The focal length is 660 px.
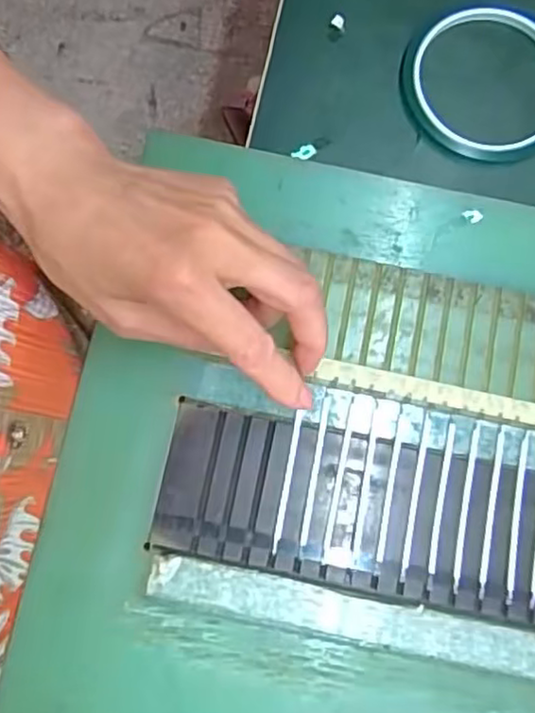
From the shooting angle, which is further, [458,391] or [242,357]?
[458,391]

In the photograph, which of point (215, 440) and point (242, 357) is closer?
point (242, 357)

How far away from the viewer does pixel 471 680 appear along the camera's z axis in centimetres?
31.4

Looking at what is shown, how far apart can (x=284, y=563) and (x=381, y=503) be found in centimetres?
5.2

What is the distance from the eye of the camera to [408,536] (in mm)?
319

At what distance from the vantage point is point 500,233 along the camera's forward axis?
32.8 centimetres

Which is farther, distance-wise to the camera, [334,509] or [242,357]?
[334,509]

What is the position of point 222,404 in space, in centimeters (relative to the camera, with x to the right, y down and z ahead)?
(-2.1, 2.2, 32.5)

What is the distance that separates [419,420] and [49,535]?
17.8 cm

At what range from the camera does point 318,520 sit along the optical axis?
1.049ft

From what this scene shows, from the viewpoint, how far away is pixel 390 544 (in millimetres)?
319

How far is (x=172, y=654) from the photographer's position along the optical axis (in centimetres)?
31.7

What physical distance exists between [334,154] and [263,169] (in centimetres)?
3.9

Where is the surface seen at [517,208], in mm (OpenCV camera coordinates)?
(128, -76, 328)

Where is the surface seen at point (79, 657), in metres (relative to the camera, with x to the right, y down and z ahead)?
(-0.082, 0.130, 0.315)

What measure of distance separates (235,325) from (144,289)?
38 millimetres

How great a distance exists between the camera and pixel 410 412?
0.321 m

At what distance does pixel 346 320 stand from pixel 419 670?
159mm

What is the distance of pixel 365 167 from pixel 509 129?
7.8cm

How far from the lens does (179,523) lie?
0.321 meters

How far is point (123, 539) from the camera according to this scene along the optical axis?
1.055 feet
